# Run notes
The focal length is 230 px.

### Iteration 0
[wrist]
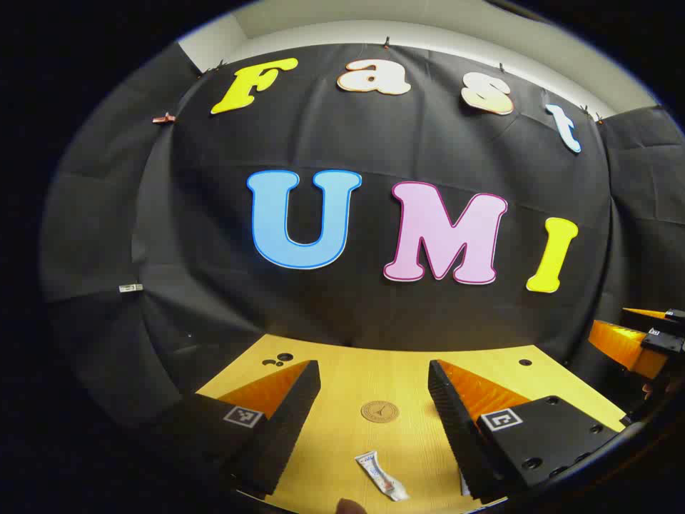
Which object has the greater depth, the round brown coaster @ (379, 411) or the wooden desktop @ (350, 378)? the wooden desktop
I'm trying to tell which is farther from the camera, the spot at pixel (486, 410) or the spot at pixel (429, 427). the spot at pixel (429, 427)

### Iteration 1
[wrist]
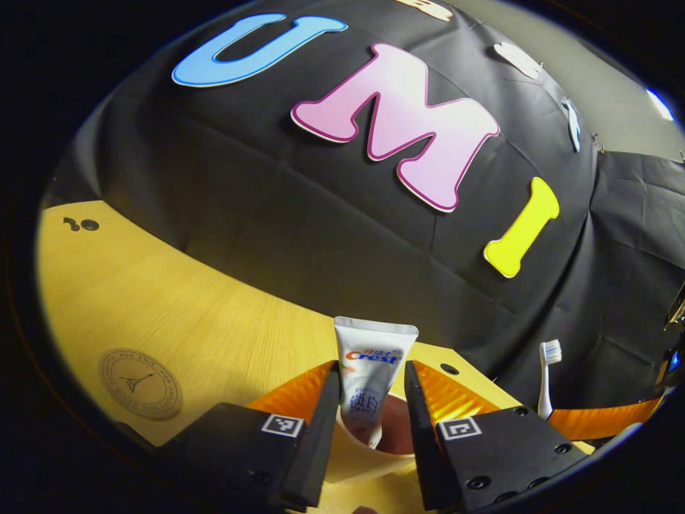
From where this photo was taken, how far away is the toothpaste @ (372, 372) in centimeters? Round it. ~11 centimetres

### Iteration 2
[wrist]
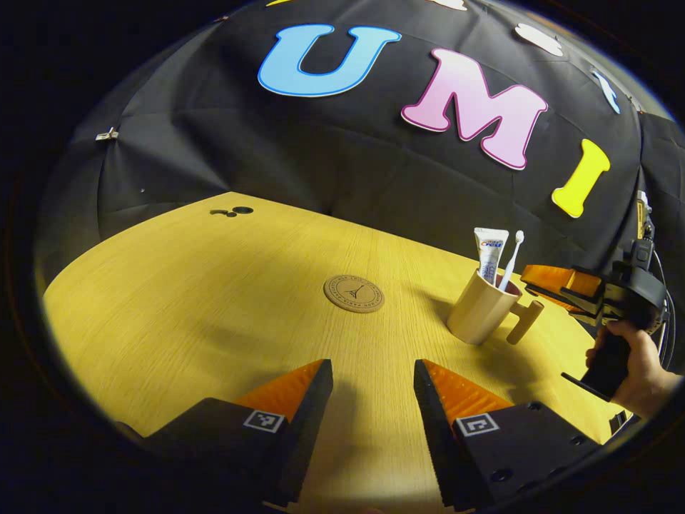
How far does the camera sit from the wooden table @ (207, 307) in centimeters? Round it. ~23 centimetres
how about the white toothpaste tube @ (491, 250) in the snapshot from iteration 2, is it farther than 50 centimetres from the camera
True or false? false
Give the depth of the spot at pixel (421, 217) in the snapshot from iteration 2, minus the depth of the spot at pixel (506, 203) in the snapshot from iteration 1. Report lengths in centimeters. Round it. 16 centimetres
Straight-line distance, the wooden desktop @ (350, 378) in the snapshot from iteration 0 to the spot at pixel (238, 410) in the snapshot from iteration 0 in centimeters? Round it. ~57 centimetres
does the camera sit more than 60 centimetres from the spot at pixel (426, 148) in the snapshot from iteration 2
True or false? false
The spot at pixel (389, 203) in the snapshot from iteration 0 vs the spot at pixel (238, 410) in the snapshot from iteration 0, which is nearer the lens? the spot at pixel (238, 410) in the snapshot from iteration 0
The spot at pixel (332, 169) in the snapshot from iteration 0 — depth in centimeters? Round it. ~60 centimetres
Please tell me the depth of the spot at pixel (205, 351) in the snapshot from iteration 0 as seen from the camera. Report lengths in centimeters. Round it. ~68 centimetres
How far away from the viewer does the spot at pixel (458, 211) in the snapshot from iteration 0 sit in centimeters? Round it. ~58 centimetres
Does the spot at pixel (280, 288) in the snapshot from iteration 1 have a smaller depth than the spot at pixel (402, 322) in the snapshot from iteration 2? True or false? false
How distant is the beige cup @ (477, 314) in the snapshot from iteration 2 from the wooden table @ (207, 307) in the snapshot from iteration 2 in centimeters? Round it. ~33 centimetres
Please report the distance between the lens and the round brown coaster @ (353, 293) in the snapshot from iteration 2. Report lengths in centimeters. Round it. ~33 centimetres
